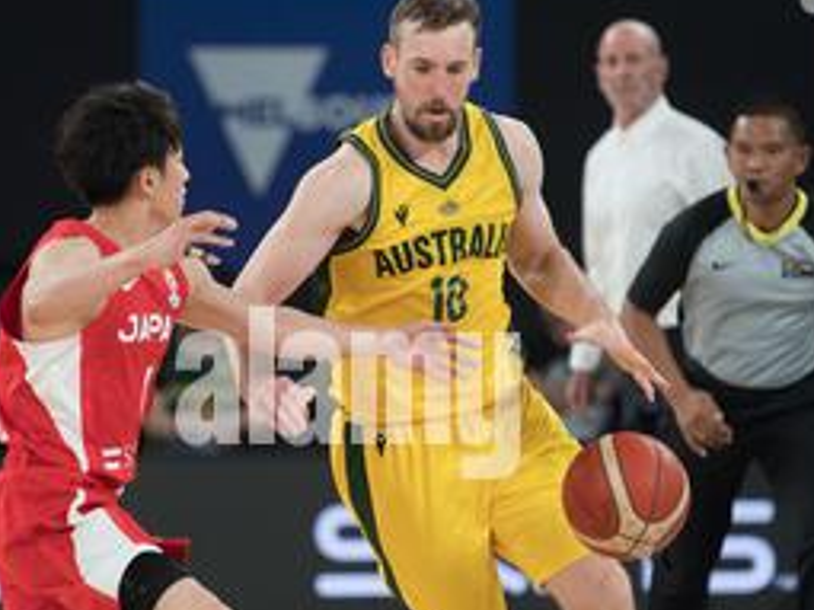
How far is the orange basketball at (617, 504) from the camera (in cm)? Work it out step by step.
Edge pixels: (625, 430), (625, 561)
Physical size ≈ 30.0 cm
Size in the image = 561 − 430 = 131 px
Focal length ≈ 5080 px
Distance from the camera = focal length × physical size / size in the image = 5080 × 30.0 / 131 = 1163.4 cm
